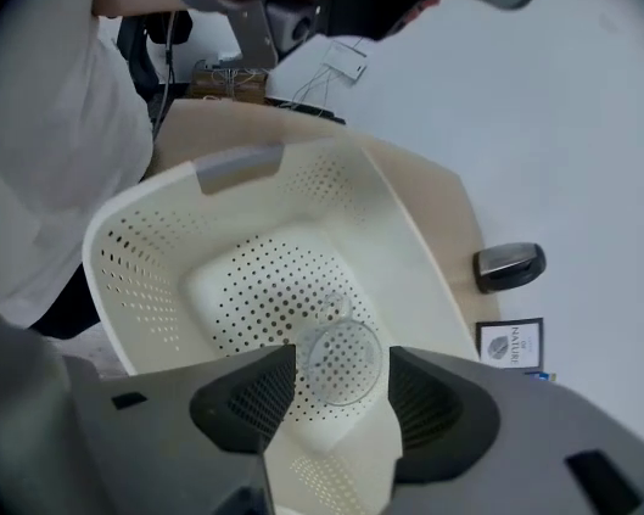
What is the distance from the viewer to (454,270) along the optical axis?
1.396 feet

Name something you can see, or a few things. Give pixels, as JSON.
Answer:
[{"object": "cream basket", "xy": [129, 229]}, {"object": "clear cup", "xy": [337, 354]}, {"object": "framed card", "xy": [510, 345]}]

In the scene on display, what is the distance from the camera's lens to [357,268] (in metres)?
0.276

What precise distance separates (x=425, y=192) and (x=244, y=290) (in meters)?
0.516

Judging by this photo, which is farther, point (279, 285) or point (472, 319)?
point (472, 319)

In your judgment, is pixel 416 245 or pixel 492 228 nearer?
pixel 416 245

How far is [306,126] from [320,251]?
0.266 metres

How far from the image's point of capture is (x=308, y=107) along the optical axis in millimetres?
1343

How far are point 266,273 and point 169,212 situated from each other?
0.135 meters

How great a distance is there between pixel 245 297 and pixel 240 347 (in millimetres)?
62

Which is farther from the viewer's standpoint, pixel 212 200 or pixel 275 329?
pixel 275 329

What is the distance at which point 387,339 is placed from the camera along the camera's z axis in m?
0.274

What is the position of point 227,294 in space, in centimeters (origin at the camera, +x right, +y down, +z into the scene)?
(-11.8, 4.4, 21.3)

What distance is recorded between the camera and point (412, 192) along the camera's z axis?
1.424 feet

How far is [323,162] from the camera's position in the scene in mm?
190

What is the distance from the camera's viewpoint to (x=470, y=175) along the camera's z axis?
0.640m

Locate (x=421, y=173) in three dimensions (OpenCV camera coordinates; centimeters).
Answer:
(30.0, -26.0, 48.9)

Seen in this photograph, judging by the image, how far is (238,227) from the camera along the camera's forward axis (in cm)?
20.3
